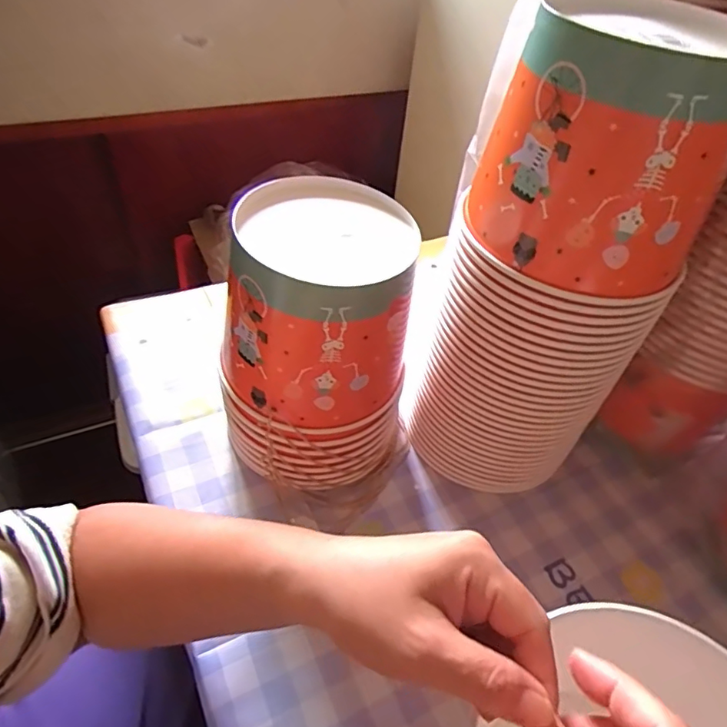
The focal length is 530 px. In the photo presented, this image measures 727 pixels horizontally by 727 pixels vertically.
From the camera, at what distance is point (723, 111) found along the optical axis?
275 millimetres

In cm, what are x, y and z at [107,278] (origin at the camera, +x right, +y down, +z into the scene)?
(-51.6, -17.2, 107.7)

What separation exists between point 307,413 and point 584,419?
0.784 feet

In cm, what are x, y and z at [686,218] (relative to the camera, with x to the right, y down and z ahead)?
(18.7, -8.4, 30.9)

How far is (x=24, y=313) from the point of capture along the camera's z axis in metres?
1.074

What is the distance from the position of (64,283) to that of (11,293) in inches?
3.79

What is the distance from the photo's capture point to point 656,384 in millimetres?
463

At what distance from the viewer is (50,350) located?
3.774ft

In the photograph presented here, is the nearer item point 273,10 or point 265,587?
point 265,587

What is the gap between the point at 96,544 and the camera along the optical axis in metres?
0.313

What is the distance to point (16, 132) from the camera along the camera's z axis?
786 mm

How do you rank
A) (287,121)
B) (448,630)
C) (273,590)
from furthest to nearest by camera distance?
(287,121) → (273,590) → (448,630)

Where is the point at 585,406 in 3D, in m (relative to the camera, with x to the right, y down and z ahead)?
(0.187, 0.036, 0.448)

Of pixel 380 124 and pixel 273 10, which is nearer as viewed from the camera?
pixel 273 10

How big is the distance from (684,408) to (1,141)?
3.137 ft

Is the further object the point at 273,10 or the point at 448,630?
the point at 273,10

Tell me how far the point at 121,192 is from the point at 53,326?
1.196 feet

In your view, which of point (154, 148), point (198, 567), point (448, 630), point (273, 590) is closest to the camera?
point (448, 630)

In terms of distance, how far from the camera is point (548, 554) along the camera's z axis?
1.517 feet

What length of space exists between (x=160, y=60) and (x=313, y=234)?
0.754 meters

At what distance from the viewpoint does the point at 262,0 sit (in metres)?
0.931

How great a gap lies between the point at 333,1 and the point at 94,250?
26.08 inches

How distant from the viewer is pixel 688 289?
38.9 centimetres
